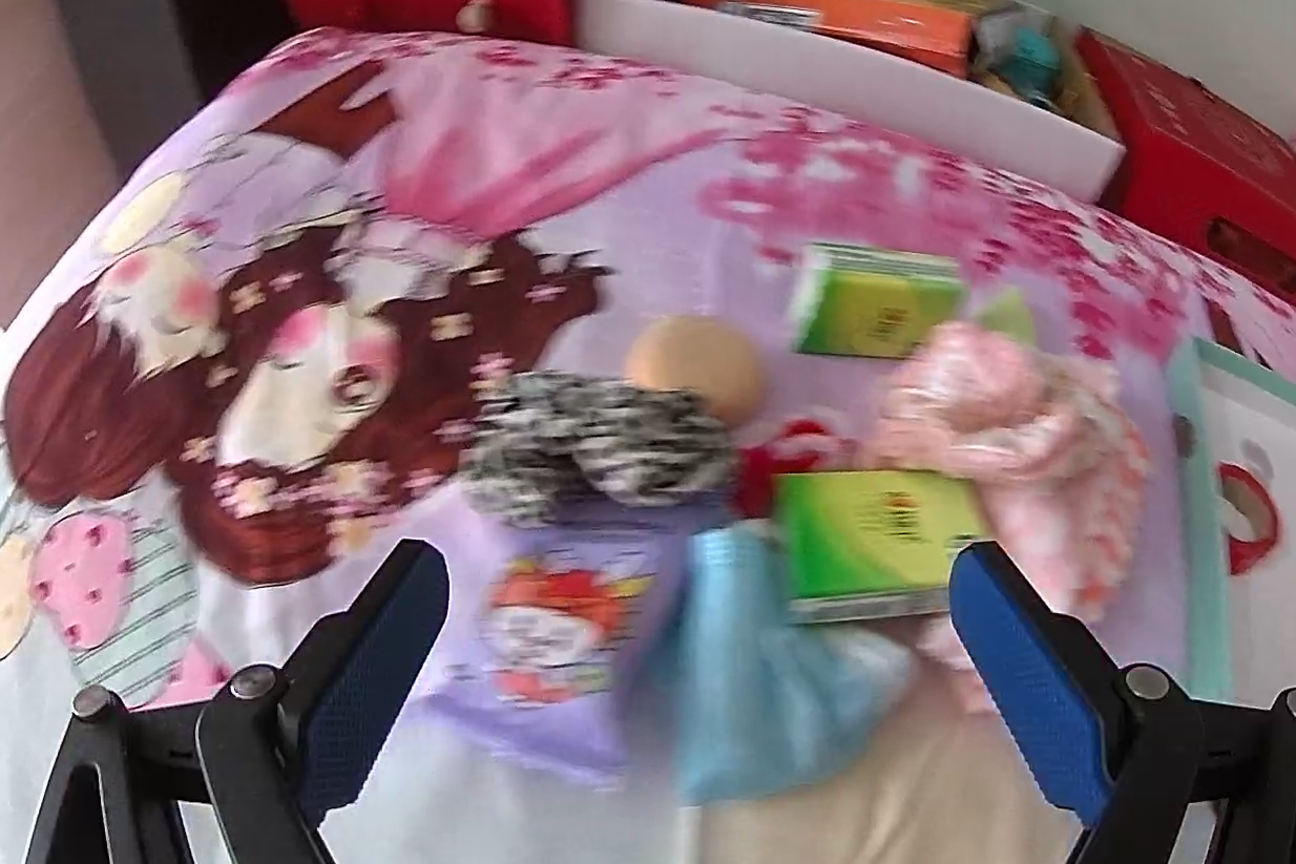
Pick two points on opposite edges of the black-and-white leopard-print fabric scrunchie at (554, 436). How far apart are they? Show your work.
Physical size ≈ 7.8 cm
Edges: (463, 458), (717, 421)
Apparent size = √((717 - 463)² + (458 - 421)²) = 257 px
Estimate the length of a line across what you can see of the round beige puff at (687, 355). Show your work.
Physical size ≈ 5.0 cm
Edges: (641, 334), (763, 390)
Apparent size = √((763 - 641)² + (390 - 334)²) = 134 px
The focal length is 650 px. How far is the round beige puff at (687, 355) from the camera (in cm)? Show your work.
Distance = focal length · physical size / apparent size = 650 · 5.0 / 134 = 24.3 cm
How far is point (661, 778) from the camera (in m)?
0.163
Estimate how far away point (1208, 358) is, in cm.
27.3
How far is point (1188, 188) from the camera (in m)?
0.405
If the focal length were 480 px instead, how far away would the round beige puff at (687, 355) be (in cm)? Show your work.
Distance = focal length · physical size / apparent size = 480 · 5.0 / 134 = 17.9 cm
